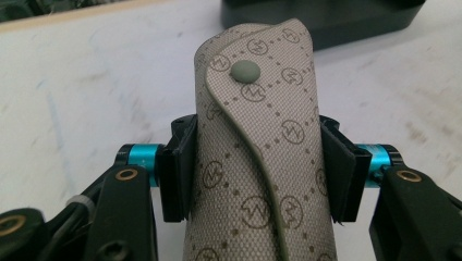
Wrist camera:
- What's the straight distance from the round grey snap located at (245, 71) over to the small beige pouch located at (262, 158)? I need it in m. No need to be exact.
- 0.04 meters
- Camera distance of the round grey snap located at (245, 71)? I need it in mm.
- 92 millimeters
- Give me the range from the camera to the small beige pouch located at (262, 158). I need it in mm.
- 79 millimeters
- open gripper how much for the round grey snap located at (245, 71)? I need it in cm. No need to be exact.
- 1 centimeter
